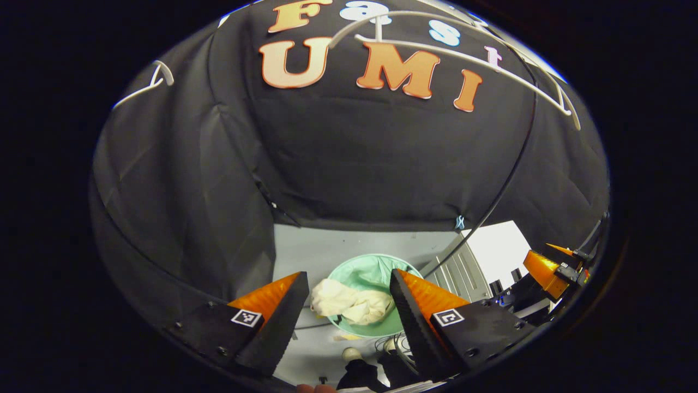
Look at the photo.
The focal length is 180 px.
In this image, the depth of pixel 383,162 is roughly 82.0 centimetres.
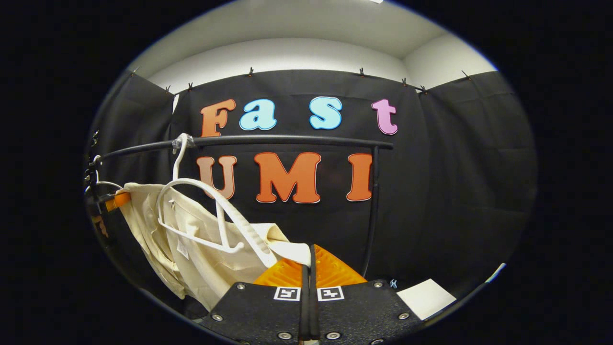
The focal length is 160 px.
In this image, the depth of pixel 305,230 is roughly 81.5 centimetres.
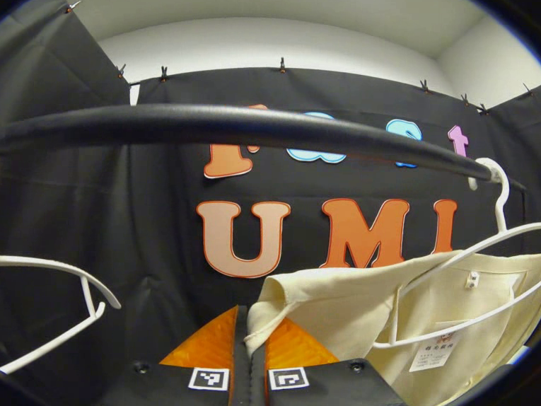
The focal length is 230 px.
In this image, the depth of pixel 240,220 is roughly 74.9 centimetres.
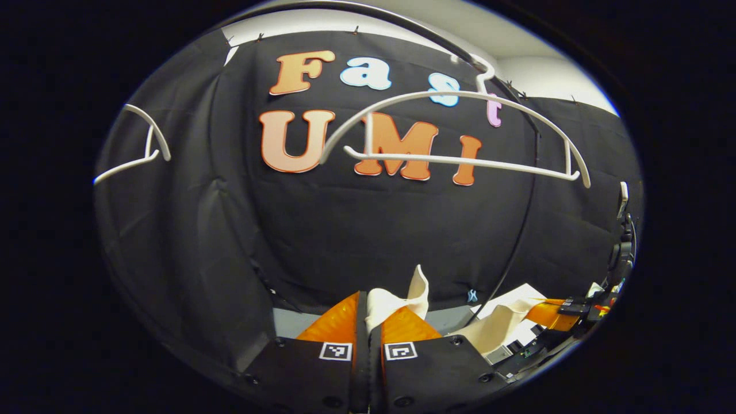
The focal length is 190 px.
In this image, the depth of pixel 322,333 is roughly 7.8 centimetres.
